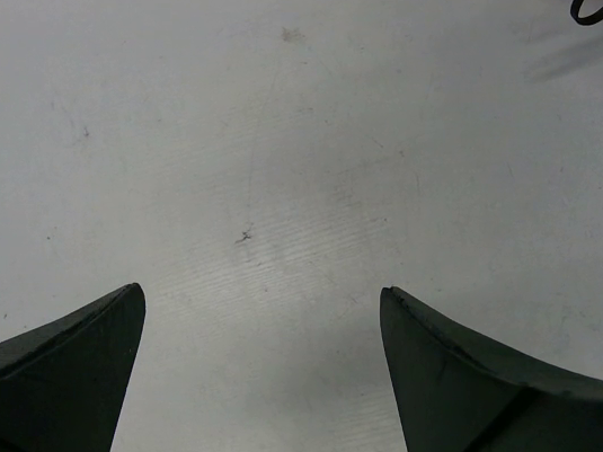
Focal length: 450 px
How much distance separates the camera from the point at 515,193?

around 33.6 centimetres

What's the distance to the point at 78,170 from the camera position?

around 37.1 centimetres

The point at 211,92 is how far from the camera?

around 37.0 centimetres

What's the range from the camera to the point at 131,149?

around 36.9 centimetres

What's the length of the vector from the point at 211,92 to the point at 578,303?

around 32.3 centimetres

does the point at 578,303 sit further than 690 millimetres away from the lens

no

